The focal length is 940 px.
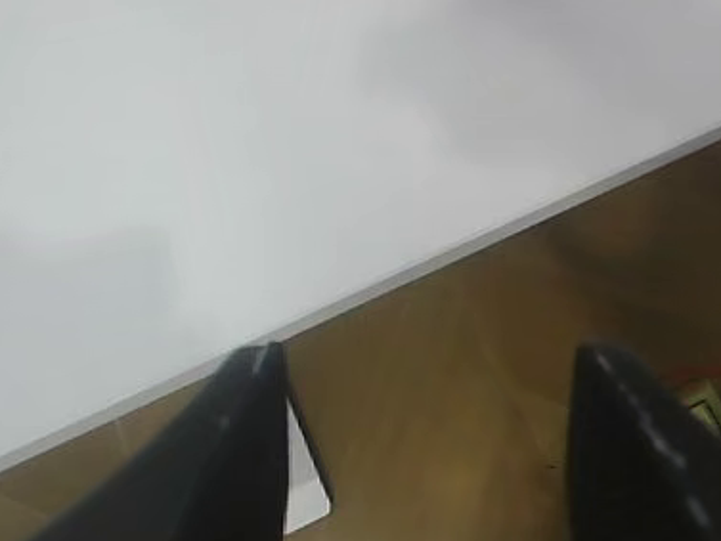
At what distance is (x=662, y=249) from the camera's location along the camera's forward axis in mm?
1132

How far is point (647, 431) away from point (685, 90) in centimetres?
24.7

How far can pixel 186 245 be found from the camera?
0.312 m

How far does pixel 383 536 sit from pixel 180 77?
84.5cm

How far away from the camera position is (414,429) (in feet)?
3.643

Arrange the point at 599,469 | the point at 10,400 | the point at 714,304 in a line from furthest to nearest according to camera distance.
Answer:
the point at 714,304 → the point at 10,400 → the point at 599,469

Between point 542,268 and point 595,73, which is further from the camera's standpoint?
point 542,268

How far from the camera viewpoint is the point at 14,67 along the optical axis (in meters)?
0.335

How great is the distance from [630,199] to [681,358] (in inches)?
7.87

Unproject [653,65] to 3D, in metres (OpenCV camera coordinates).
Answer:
(0.101, -0.071, 0.316)

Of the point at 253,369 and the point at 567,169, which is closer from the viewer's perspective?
the point at 253,369

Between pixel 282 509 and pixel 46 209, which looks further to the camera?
pixel 46 209

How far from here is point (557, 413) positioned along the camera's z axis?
1101 mm

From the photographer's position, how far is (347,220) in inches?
12.22

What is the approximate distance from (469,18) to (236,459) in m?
0.261

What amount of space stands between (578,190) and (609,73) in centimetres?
4.5

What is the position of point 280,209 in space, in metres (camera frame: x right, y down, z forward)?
(-0.027, -0.020, 0.313)

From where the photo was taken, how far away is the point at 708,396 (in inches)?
42.66

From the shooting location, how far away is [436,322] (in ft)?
3.724

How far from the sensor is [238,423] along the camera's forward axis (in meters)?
0.097

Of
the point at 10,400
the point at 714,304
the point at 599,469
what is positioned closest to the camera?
the point at 599,469

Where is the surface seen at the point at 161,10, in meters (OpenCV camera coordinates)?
(-0.072, -0.094, 0.337)

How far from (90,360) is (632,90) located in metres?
0.198
